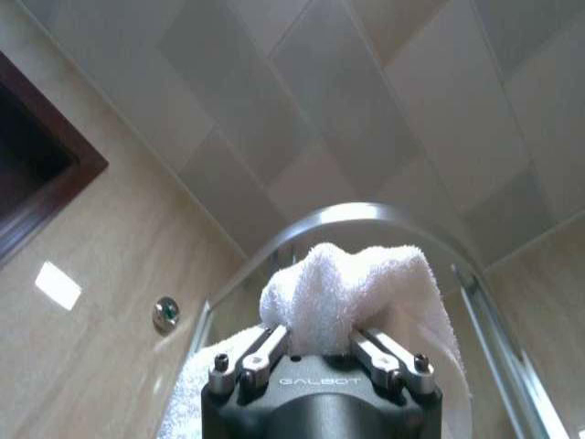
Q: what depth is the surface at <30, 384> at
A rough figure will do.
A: Around 68 centimetres
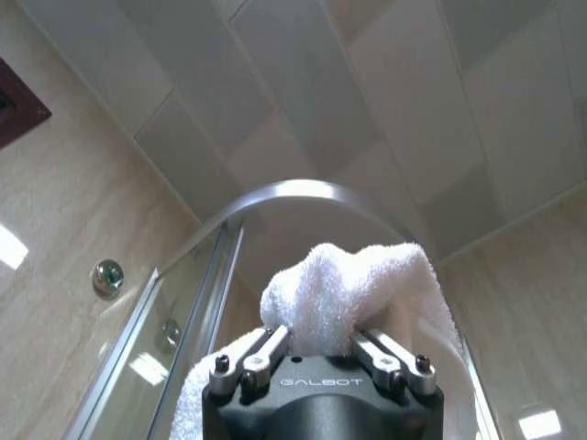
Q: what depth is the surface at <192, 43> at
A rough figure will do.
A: Around 108 centimetres
